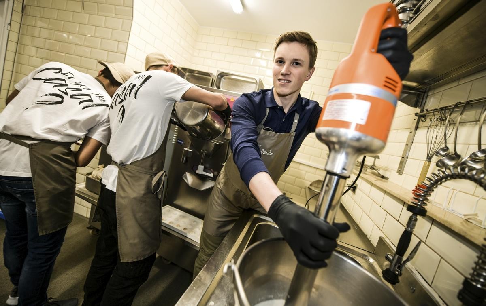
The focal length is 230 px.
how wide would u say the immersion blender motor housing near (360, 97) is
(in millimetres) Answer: 148 mm.
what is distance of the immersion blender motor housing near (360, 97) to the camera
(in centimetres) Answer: 48.6 cm.
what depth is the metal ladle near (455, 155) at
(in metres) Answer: 0.921 m.
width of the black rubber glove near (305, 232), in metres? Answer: 0.096 m.
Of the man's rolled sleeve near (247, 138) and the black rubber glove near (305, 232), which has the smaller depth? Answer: The black rubber glove.
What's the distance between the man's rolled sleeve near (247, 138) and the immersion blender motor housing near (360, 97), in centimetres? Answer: 45.1 cm.
